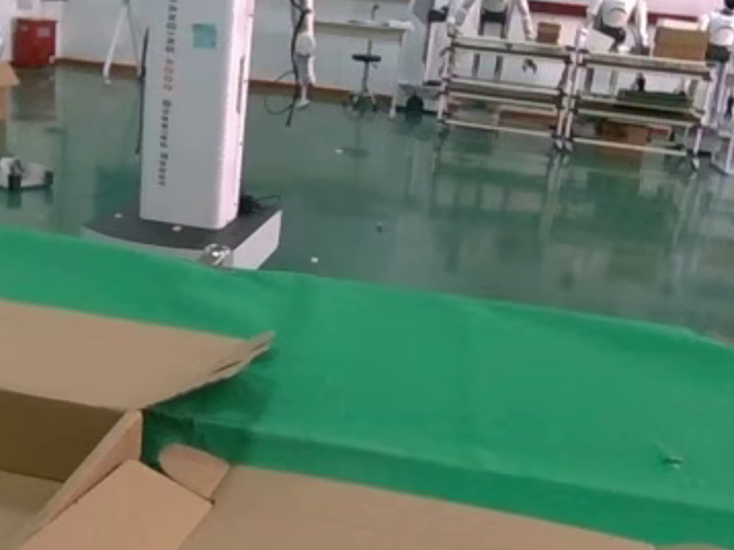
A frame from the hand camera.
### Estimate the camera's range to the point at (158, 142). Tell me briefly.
Roughly 260 cm from the viewpoint.

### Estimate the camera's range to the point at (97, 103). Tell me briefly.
Roughly 592 cm from the viewpoint.

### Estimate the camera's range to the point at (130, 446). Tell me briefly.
Roughly 42 cm from the viewpoint.

